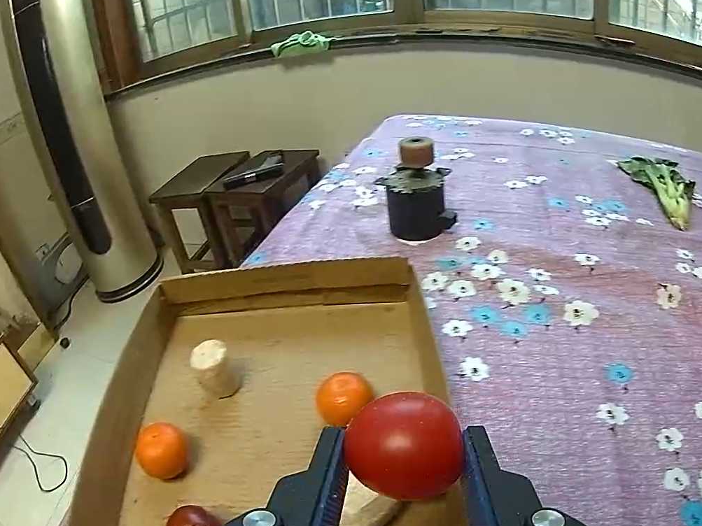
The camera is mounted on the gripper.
<question>If a torch held at the camera lights two identical objects, which ends up lit more strongly, the red tomato at pixel column 404, row 455 or the tall air conditioner?</question>
<answer>the red tomato</answer>
<question>If this photo were cut into a left photo and a right photo, which one, right or left, would the tall air conditioner mostly be missing from?</question>
<answer>right</answer>
<question>If the tall air conditioner is nudged a bit to the left in the camera view, does the horizontal gap between it and the red tomato at pixel column 404, row 455 shrink?</question>
<answer>no</answer>
<question>Plotting raw top-origin pixel (x, y) centers on a standard y-up chart, which point sits nearer the chart's bottom, the red tomato at pixel column 404, row 455 or the brown knob?</question>
<answer>the brown knob</answer>
<question>Moving straight from the camera at a steady speed, which of the red tomato at pixel column 404, row 455 or the brown knob would be reached sooner?</question>
<answer>the red tomato</answer>
